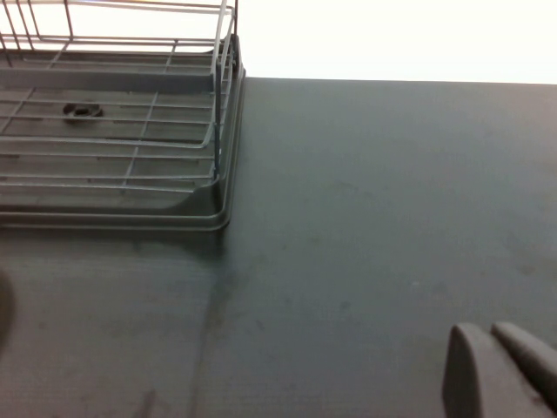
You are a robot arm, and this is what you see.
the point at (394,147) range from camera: 0.508 m.
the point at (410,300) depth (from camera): 0.366 m.
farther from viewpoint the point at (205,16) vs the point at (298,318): The point at (205,16).
